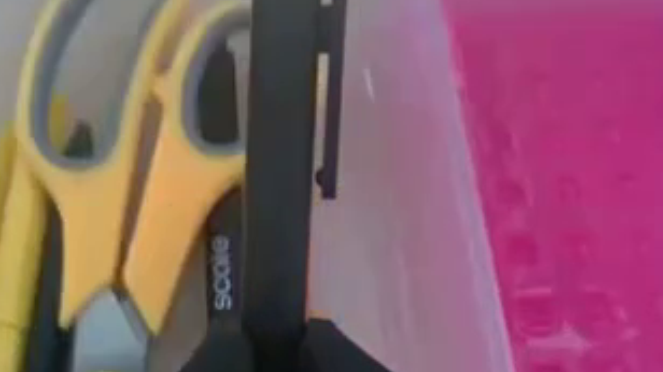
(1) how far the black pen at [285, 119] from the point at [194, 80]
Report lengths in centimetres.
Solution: I get 7.3 cm.
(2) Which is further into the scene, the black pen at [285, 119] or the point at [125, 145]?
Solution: My answer is the point at [125, 145].
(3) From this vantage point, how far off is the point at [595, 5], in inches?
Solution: About 9.2 in.
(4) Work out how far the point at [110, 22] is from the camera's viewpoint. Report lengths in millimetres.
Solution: That's 183 mm.
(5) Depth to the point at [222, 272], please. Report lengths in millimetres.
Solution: I'd say 164 mm.
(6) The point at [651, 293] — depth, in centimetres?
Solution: Its depth is about 20.0 cm.
